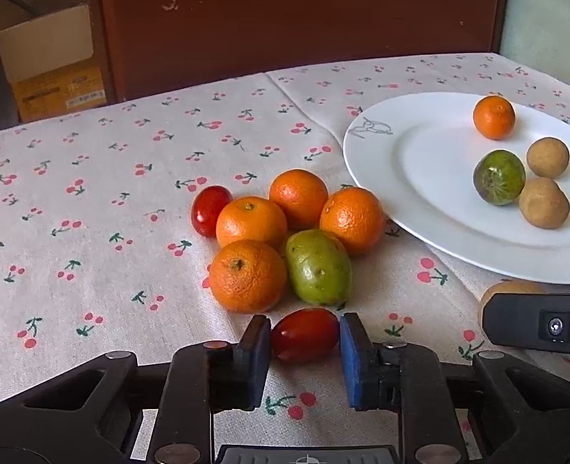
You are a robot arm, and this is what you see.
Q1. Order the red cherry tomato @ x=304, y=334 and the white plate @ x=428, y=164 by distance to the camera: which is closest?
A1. the red cherry tomato

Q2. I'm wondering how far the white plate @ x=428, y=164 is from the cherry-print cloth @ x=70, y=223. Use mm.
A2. around 213 mm

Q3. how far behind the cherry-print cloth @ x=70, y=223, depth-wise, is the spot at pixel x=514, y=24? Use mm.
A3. around 207 mm

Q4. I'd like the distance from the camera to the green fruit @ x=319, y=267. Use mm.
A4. around 175 mm

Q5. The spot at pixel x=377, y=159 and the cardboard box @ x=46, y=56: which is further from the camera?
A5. the cardboard box @ x=46, y=56

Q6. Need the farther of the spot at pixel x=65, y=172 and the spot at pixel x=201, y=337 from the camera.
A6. the spot at pixel x=65, y=172

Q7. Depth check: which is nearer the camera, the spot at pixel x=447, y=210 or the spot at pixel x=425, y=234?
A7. the spot at pixel x=425, y=234

